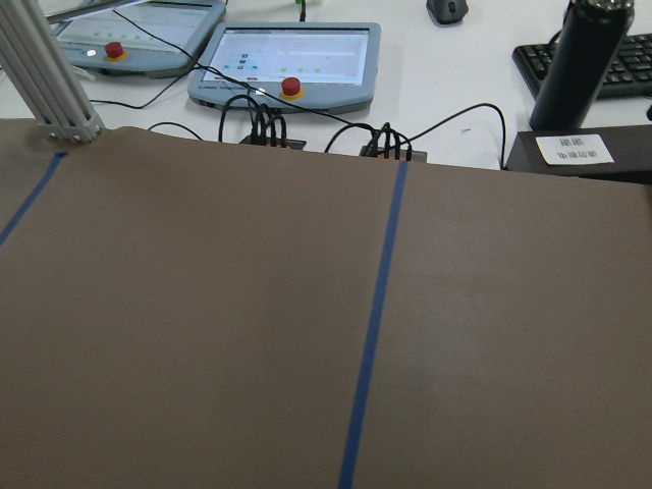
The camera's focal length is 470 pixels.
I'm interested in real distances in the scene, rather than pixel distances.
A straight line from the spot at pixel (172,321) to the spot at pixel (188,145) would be 9.3 inches long.
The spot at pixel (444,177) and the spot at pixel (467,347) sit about 7.8 inches from each other.
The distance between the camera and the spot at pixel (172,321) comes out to 16.9 inches.
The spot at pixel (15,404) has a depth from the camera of 15.4 inches.
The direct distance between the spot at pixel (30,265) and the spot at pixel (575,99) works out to 26.7 inches.
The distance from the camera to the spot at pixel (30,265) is 18.6 inches.
